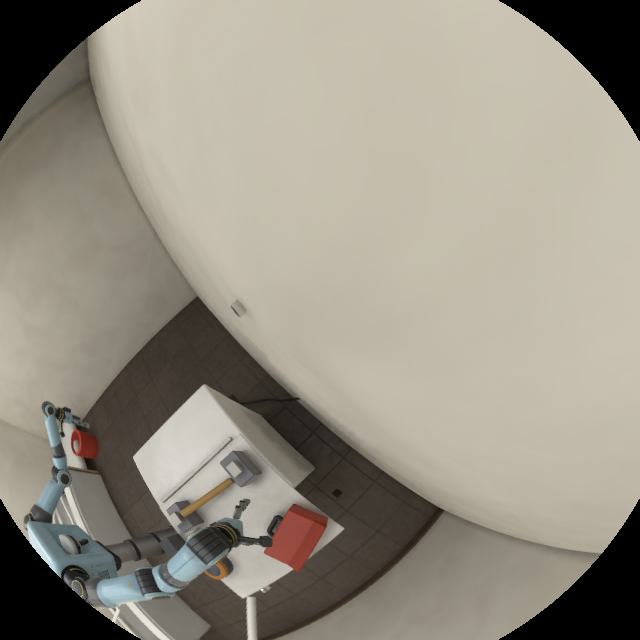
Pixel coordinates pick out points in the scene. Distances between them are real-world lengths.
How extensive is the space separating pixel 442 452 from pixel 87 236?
7.840 ft

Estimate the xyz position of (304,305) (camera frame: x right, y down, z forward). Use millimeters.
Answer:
(-14, -14, 206)

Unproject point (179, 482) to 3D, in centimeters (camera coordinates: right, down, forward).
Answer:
(-60.3, 69.7, 62.7)

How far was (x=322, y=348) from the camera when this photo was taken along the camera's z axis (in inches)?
10.11

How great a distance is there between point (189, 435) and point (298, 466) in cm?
57.8

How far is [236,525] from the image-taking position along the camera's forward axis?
1.024 ft

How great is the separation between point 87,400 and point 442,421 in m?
3.388

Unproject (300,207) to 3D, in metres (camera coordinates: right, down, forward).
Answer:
(-0.011, -0.063, 0.112)

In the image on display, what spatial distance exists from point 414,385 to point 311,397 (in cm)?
61.7

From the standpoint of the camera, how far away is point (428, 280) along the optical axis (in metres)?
0.087

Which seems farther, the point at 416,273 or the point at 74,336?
the point at 74,336

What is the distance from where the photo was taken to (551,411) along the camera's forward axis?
0.063 metres

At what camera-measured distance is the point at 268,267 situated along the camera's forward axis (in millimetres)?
205

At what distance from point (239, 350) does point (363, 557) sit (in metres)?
2.056

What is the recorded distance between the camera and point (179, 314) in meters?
2.229

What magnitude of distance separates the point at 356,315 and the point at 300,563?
820mm

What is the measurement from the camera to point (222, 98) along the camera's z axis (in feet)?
0.246

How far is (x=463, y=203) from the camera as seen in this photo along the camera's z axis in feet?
0.175

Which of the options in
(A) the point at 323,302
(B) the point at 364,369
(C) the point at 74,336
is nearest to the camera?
(A) the point at 323,302

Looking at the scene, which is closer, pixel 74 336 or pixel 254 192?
pixel 254 192

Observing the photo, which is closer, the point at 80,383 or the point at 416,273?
the point at 416,273

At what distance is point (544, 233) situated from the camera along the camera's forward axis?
0.037m

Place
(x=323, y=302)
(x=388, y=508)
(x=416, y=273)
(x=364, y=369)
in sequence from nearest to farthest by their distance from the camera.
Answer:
(x=416, y=273) → (x=323, y=302) → (x=364, y=369) → (x=388, y=508)
